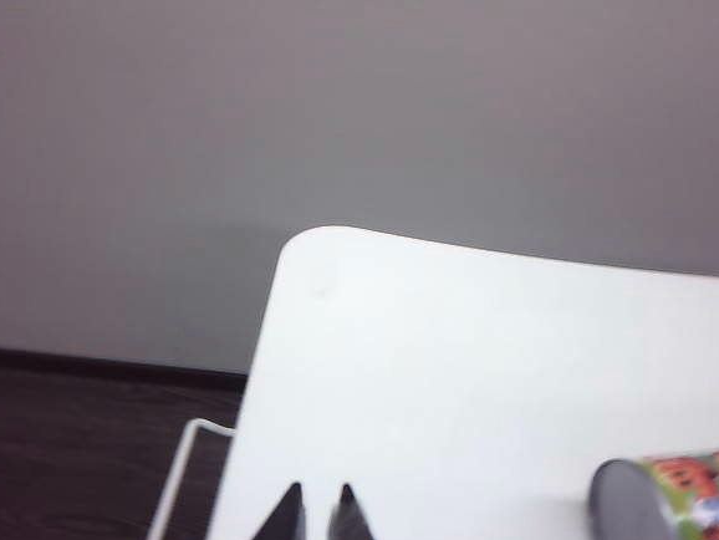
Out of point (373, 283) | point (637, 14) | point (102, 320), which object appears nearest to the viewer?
point (373, 283)

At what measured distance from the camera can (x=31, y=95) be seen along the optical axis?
0.74 metres

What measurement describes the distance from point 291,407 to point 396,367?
73 millimetres

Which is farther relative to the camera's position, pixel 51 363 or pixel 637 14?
pixel 51 363

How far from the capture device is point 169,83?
28.23 inches

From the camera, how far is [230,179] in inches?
31.68

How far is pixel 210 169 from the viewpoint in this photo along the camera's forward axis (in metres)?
0.80

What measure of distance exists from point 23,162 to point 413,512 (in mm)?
767

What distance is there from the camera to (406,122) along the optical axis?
28.84 inches

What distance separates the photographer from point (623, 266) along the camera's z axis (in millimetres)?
880

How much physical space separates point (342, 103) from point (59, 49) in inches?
13.58

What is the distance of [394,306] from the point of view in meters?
0.41

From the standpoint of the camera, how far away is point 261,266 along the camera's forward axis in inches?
35.95

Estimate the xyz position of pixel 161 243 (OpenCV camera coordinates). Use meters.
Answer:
(-0.309, -0.041, 0.891)

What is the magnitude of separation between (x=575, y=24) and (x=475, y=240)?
32.5 cm

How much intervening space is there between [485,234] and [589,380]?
1.625 feet

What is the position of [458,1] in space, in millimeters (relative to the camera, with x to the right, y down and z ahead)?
(110, -299, 634)

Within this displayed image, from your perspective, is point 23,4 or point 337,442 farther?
point 23,4

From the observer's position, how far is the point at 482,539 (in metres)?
0.28

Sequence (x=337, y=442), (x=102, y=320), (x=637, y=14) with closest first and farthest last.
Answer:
(x=337, y=442)
(x=637, y=14)
(x=102, y=320)

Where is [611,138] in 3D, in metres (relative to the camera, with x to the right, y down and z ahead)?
(0.328, -0.171, 0.733)

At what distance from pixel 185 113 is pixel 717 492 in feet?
2.28
